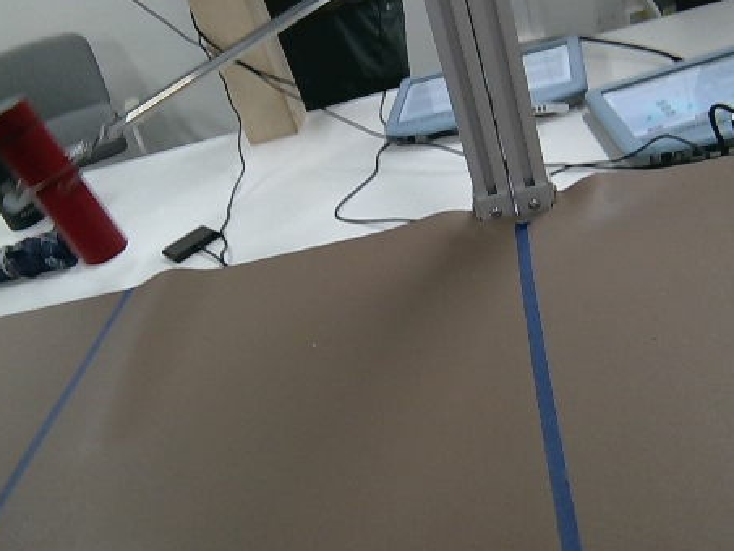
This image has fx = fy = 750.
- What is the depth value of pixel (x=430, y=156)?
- Looks like 106.3 cm.
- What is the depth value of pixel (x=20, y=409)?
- Looks like 64.3 cm.
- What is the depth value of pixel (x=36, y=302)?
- Looks like 106.2 cm.
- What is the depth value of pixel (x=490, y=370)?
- Looks like 50.1 cm.
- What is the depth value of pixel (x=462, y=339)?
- Looks like 53.7 cm.
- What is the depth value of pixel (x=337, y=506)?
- Looks like 44.6 cm.
